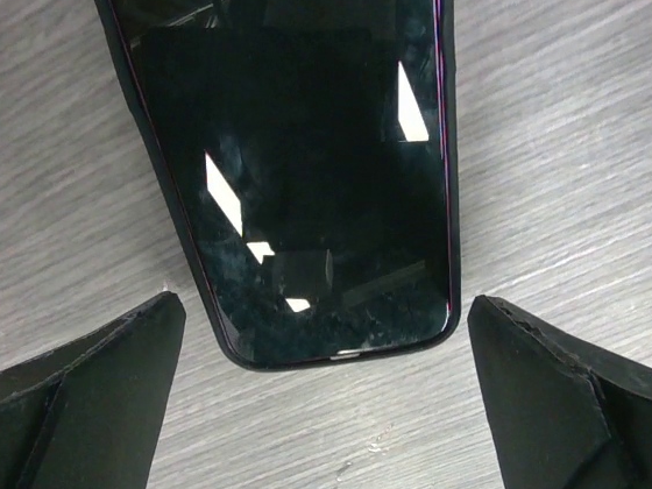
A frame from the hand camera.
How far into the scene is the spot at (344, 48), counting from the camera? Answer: It's about 113mm away.
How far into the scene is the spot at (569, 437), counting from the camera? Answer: It's about 87mm away.
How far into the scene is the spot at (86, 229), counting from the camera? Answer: It's about 148mm away.
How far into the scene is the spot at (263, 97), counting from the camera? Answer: It's about 117mm away.
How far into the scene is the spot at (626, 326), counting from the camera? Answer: It's about 174mm away.
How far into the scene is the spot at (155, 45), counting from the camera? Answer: It's about 111mm away.
